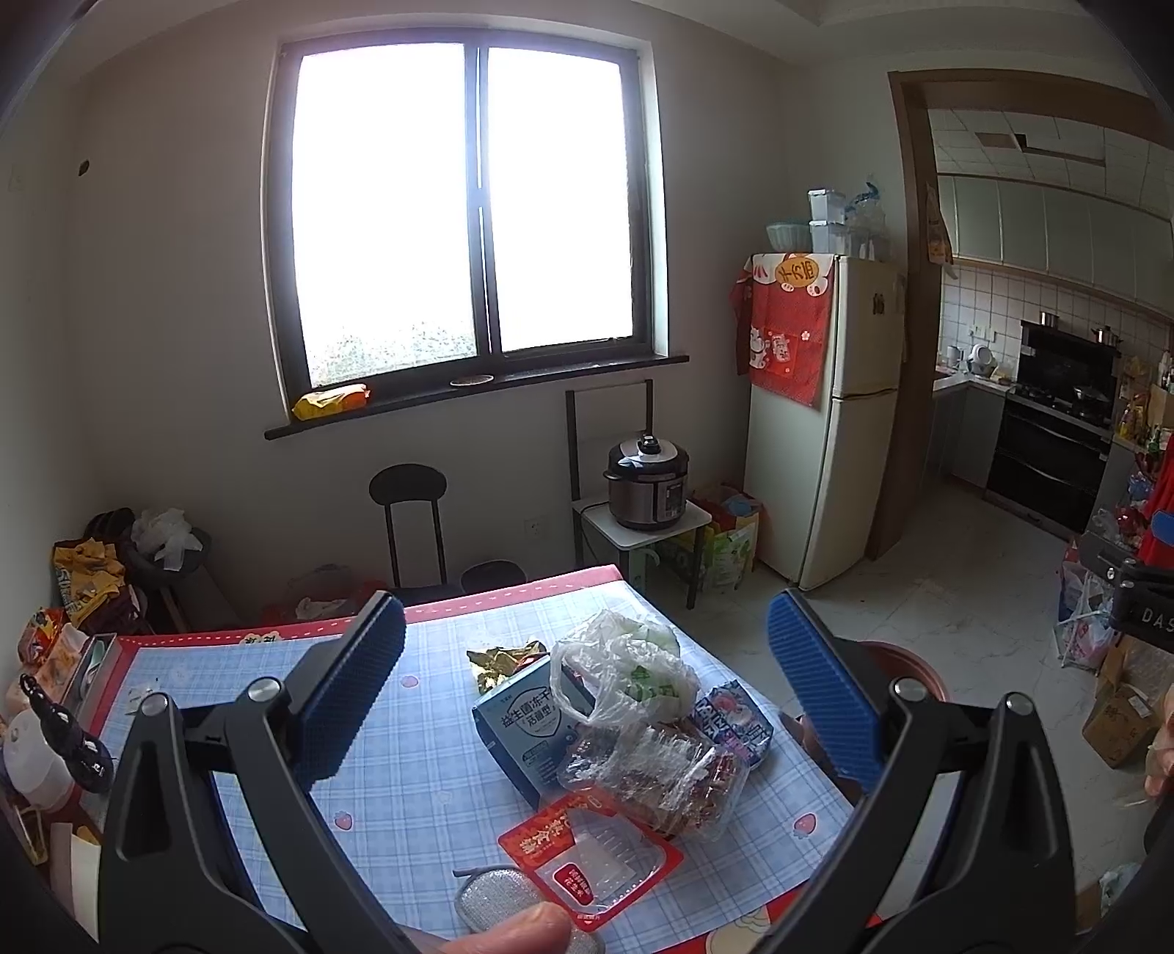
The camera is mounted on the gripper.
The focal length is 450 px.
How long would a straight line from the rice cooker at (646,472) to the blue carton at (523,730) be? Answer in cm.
That's roughly 104.3 centimetres.
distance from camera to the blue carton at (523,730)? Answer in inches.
It's roughly 17.7 inches from the lens.
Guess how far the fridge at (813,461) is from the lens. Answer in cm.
Somewhere near 158.4 centimetres.
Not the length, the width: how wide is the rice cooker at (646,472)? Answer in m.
Best guess: 0.255 metres.
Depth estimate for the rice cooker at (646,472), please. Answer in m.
Estimated at 1.418 metres.
